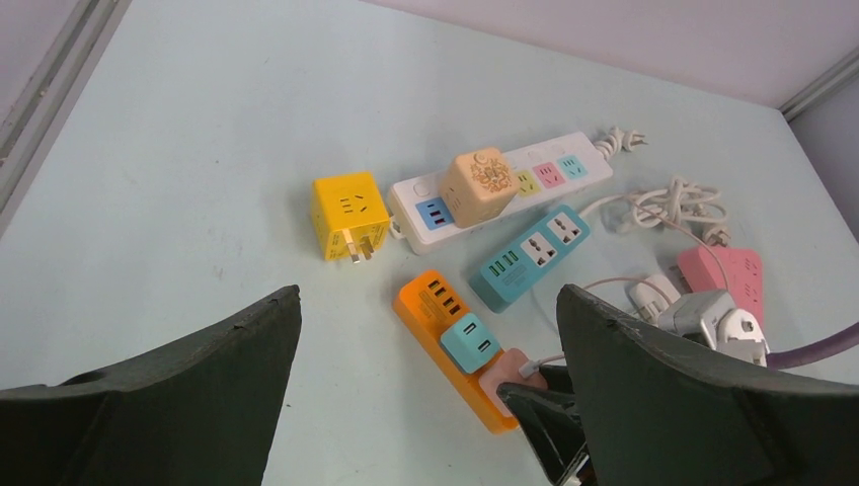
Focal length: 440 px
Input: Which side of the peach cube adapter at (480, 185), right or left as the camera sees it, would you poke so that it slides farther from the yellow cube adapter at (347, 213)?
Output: Left
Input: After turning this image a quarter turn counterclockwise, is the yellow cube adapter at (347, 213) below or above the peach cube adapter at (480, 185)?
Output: Below
